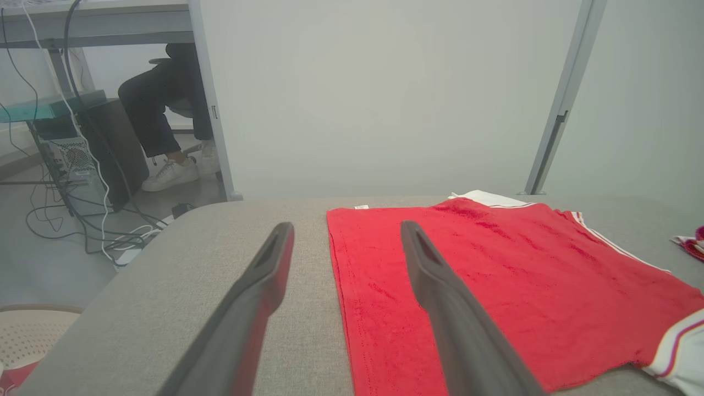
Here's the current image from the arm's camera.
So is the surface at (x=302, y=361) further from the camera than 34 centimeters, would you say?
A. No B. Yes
A.
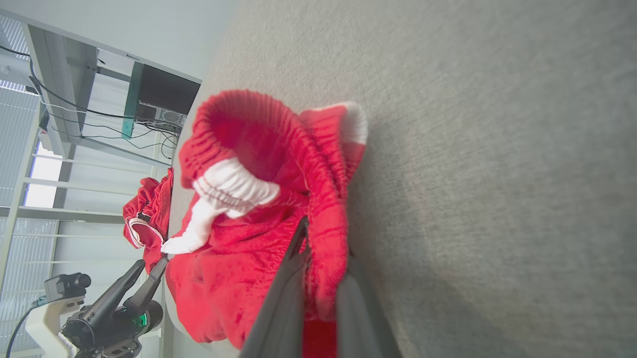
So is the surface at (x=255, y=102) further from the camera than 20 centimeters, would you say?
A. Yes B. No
B.
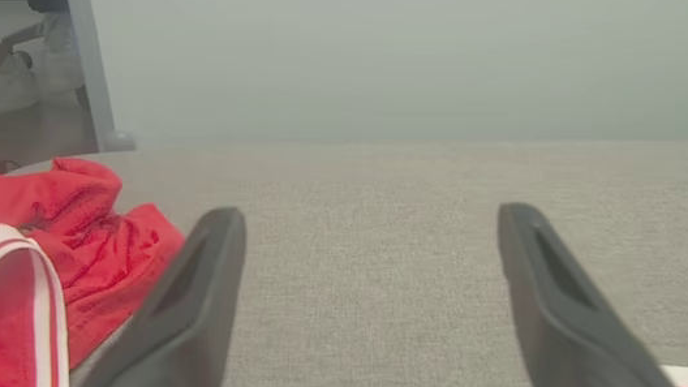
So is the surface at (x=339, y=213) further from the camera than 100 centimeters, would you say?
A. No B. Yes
A.
